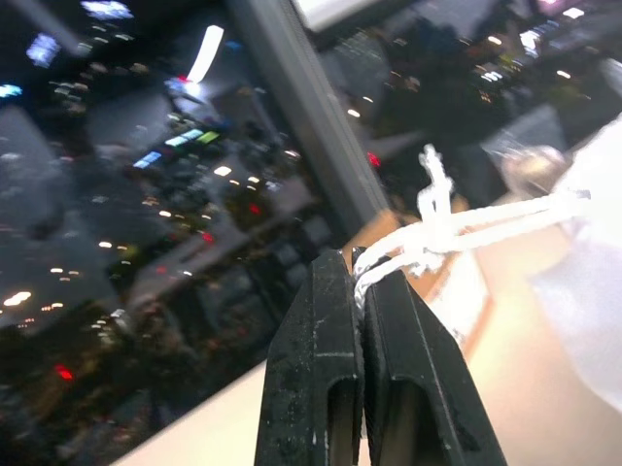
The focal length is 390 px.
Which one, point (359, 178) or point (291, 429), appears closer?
point (291, 429)

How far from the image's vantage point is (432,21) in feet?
2.96

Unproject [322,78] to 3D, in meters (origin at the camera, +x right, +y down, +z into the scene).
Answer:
(0.028, -0.353, 0.861)

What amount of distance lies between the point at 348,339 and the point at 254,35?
36.07 inches

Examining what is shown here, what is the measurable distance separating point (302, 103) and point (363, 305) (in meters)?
0.86

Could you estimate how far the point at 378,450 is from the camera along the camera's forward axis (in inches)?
2.62

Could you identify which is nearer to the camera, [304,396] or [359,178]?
[304,396]

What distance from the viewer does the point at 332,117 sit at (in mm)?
886

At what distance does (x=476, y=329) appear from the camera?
0.40m

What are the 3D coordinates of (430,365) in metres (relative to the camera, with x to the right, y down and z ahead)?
(0.019, 0.021, 0.061)

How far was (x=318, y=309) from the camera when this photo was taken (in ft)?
0.23

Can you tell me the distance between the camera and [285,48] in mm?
844

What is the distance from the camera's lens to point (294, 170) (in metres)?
0.93

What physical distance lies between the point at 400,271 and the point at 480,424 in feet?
0.11

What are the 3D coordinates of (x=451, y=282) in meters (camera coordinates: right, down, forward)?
(0.141, 0.048, 0.380)

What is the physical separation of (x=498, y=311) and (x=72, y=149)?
89.8 centimetres

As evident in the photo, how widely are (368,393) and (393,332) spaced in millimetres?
12

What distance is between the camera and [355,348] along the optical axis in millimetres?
63

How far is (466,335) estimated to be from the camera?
395 mm

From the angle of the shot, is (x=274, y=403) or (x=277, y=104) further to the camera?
(x=277, y=104)
